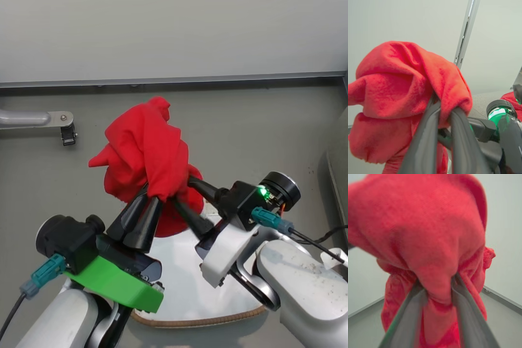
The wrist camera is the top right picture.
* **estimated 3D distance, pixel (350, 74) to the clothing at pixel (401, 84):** 56.2 cm
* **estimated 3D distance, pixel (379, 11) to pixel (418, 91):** 53.5 cm
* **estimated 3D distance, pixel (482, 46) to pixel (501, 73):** 47.2 cm
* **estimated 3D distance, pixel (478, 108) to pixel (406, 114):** 52.3 cm
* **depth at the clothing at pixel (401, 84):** 9.5 cm
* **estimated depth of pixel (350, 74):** 53.1 cm
